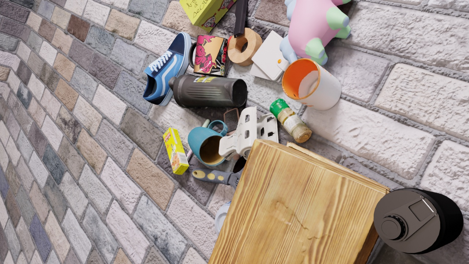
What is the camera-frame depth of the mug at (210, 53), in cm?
90.8
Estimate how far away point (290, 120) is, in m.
0.716
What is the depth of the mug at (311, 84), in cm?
68.0
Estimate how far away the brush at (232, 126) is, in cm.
85.6
